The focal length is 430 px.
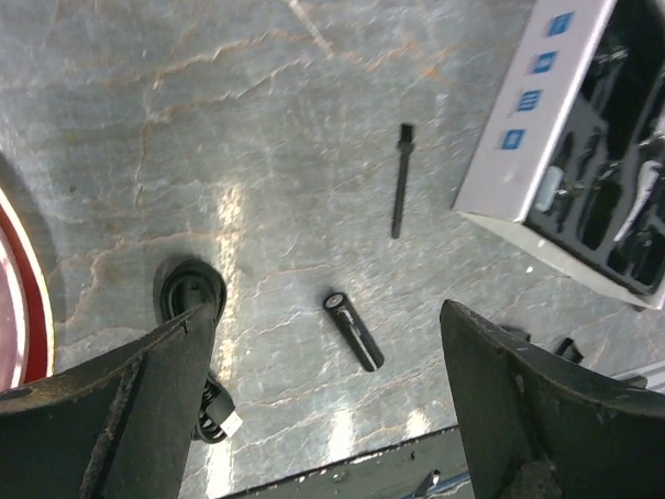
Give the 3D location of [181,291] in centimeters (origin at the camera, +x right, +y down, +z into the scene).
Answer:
(-8.0, 2.3, 22.8)

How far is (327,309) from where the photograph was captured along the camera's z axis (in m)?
0.288

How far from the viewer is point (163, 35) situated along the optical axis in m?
0.210

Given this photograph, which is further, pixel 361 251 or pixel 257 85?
pixel 361 251

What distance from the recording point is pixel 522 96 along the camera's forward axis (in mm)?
312

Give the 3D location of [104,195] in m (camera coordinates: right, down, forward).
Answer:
(-0.113, -0.027, 0.213)

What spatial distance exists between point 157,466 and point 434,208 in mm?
270

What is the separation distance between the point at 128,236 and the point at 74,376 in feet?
0.502

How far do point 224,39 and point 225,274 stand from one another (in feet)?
0.421

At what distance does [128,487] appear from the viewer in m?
0.084

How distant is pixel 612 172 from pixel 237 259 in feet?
1.014

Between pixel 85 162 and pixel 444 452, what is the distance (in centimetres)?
37.9

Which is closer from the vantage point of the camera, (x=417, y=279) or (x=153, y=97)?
(x=153, y=97)

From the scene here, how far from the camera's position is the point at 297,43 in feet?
0.804

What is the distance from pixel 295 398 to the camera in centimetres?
30.0

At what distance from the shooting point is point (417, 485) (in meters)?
0.391

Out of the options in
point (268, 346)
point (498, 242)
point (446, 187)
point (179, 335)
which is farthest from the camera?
point (498, 242)

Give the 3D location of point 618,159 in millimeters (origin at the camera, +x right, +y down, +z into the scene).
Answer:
(236, -74, 354)

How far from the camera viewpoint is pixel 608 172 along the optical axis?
13.72 inches

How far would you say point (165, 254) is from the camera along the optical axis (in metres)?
0.234

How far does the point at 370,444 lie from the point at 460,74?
29.5 cm

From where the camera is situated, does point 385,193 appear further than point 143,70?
Yes

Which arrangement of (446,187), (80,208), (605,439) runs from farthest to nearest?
1. (446,187)
2. (80,208)
3. (605,439)
